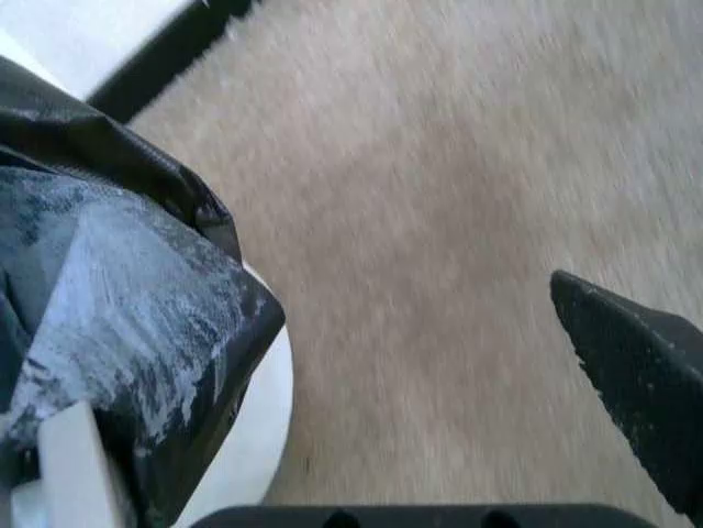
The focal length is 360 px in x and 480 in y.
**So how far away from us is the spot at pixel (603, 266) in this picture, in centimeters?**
Maybe 26.5 centimeters.

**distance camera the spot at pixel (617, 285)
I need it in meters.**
Estimated at 0.259 meters.

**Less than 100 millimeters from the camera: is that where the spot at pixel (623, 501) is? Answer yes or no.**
No.

